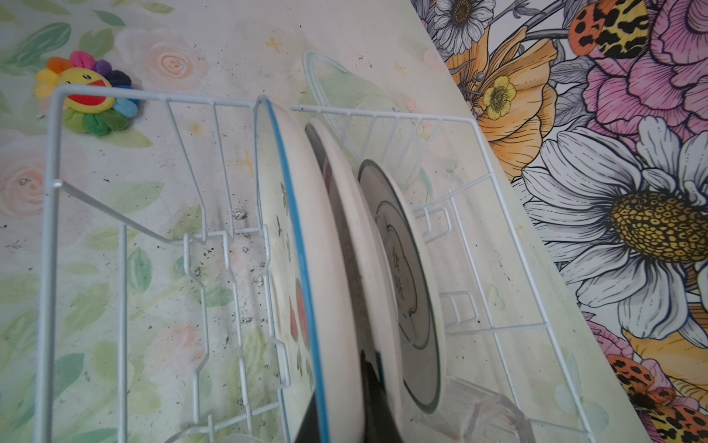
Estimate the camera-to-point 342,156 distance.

Roughly 9.2 centimeters from the viewpoint.

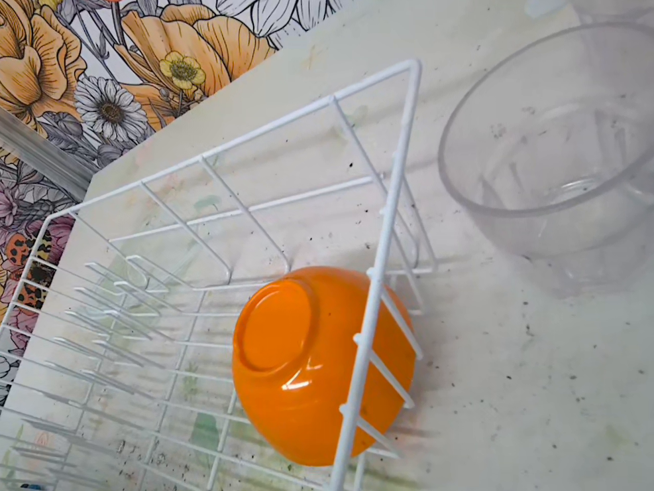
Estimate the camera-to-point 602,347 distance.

Roughly 23.0 centimeters from the viewpoint.

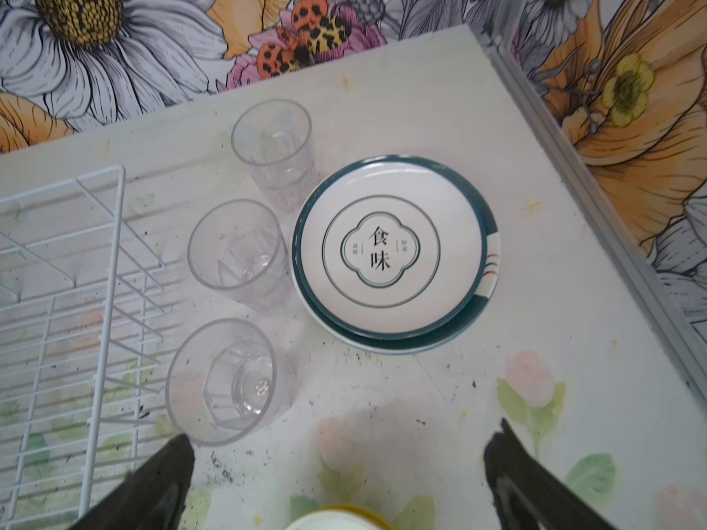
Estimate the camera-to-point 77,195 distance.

Roughly 41.2 centimeters from the viewpoint.

